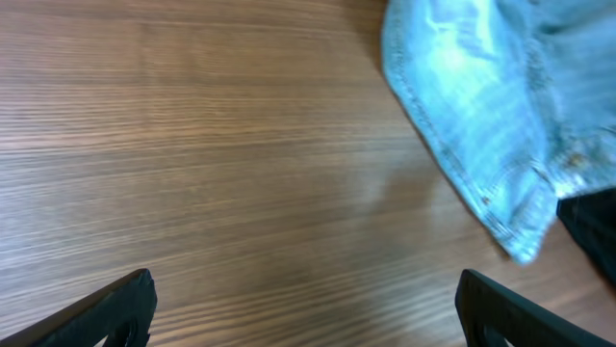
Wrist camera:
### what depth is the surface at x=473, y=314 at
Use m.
About 0.086 m.

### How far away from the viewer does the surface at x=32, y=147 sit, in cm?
Looks like 20.7 cm.

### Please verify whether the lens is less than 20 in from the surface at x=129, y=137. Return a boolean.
true

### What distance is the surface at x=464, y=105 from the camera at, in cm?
The depth is 36.8 cm.

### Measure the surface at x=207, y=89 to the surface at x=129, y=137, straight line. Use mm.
Straight line: 71 mm.

